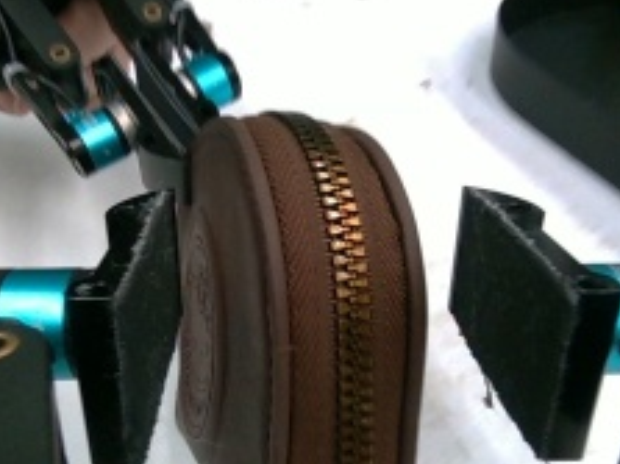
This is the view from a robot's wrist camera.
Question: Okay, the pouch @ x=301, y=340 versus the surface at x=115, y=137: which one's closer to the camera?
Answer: The pouch @ x=301, y=340.

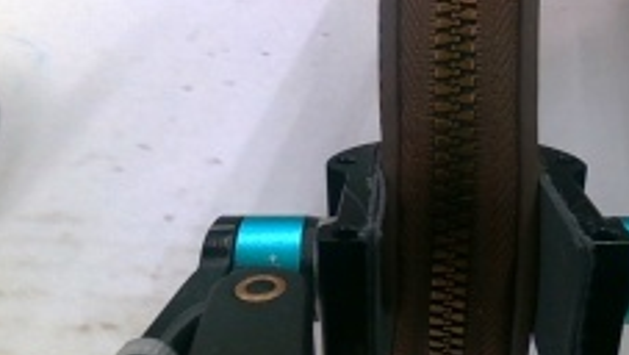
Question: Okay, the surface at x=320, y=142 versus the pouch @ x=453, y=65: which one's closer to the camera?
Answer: The pouch @ x=453, y=65.

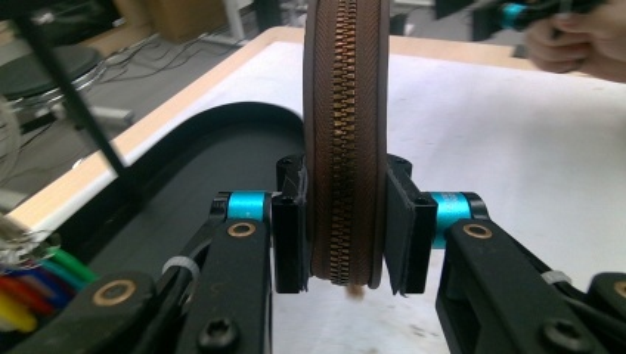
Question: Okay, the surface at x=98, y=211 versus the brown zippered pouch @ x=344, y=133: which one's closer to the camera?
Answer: The brown zippered pouch @ x=344, y=133.

